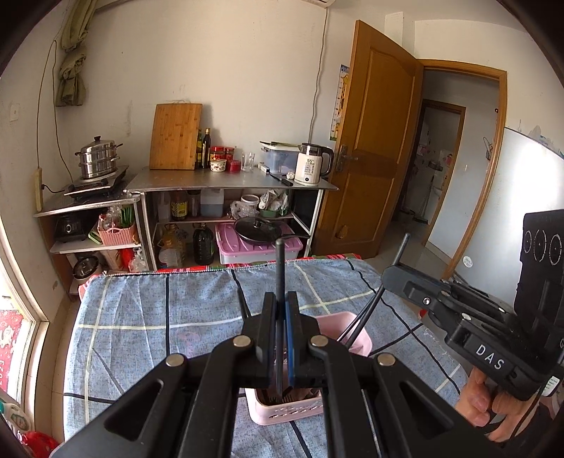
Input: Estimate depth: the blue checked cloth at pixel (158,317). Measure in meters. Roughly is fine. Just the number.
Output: 0.36
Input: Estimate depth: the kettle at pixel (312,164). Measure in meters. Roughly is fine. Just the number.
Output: 1.15
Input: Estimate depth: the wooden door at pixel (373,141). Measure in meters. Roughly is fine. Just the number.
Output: 1.31
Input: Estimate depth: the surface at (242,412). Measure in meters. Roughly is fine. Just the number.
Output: 0.24
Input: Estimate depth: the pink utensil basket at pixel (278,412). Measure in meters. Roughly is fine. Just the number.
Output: 0.20
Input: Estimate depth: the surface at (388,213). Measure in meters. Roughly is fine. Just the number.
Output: 1.77
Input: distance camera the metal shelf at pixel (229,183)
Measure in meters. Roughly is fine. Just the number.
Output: 1.09
